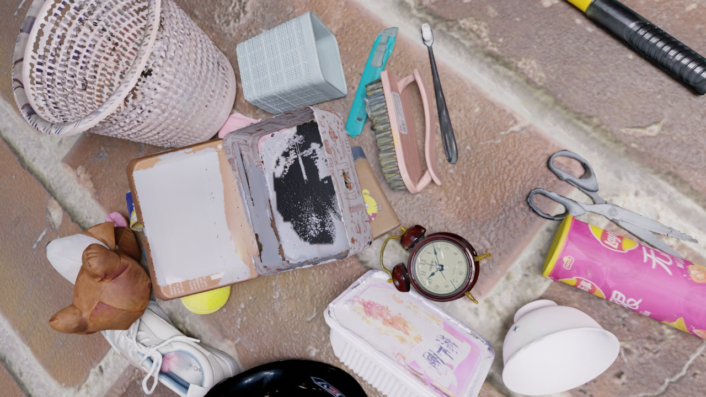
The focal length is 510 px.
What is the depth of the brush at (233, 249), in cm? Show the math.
Opposite edges: (144, 256), (239, 255)
Real size across the view ≈ 12.7 cm
Apparent size = √((239 − 144)² + (256 − 255)²) = 95 px
Distance = focal length × real size / apparent size = 510 × 12.7 / 95 = 68.2 cm
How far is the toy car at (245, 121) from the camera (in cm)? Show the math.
Opposite edges: (230, 115), (281, 131)
Real size across the view ≈ 7.3 cm
Apparent size = √((281 − 230)² + (131 − 115)²) = 53 px
Distance = focal length × real size / apparent size = 510 × 7.3 / 53 = 70.2 cm
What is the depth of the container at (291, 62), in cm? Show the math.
Opposite edges: (240, 76), (338, 51)
Real size across the view ≈ 13.0 cm
Apparent size = √((338 − 240)² + (76 − 51)²) = 101 px
Distance = focal length × real size / apparent size = 510 × 13.0 / 101 = 65.6 cm
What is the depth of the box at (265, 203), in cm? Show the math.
Opposite edges: (137, 222), (356, 167)
Real size across the view ≈ 26.8 cm
Apparent size = √((356 − 137)² + (222 − 167)²) = 226 px
Distance = focal length × real size / apparent size = 510 × 26.8 / 226 = 60.5 cm
